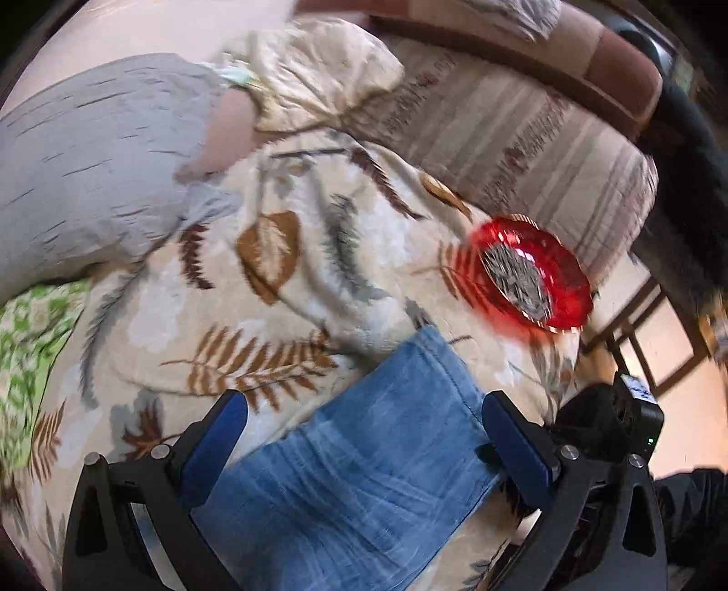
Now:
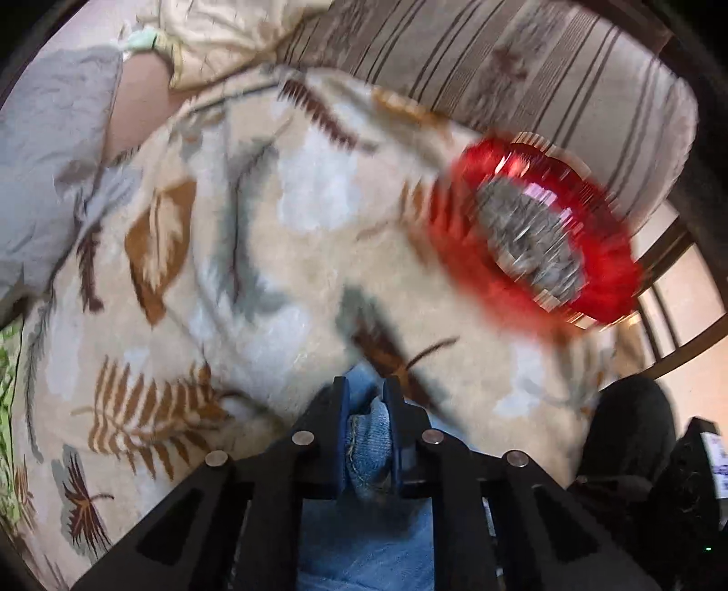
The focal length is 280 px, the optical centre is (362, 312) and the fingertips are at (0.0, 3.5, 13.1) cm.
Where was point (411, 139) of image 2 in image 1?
[444, 214]
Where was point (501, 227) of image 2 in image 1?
[499, 275]
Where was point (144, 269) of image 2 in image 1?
[260, 267]
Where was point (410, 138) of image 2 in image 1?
[444, 214]
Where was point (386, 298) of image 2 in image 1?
[429, 310]
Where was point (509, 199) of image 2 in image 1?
[505, 259]
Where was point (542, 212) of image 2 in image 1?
[526, 269]
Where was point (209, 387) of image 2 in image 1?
[323, 347]
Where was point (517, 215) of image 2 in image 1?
[509, 270]
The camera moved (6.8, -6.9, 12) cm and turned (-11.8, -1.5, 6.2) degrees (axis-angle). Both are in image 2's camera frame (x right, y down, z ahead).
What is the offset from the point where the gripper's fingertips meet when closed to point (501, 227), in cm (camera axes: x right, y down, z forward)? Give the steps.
In image 1: (499, 275)
Lens distortion: too large to triangulate
Depth by eye ≈ 21.7 cm
Right of the camera ≈ 12.2 cm
Down from the camera ≈ -7.5 cm
From the fingertips = (right, down, depth) − fingertips = (12.2, -7.5, 21.7) − (0.0, 3.5, 13.1) = (12.2, -11.0, 8.6) cm
Would closing now pinch that exact spot? no
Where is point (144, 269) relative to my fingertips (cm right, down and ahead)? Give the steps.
In image 1: (260, 267)
Lens distortion: too large to triangulate
Depth by eye ≈ 19.5 cm
Right of the camera ≈ -19.9 cm
Down from the camera ≈ -3.9 cm
From the fingertips = (right, down, depth) − fingertips = (-19.9, -3.9, 19.5) − (0.0, 3.5, 13.1) = (-19.9, -7.4, 6.4) cm
Would closing now pinch that exact spot? no
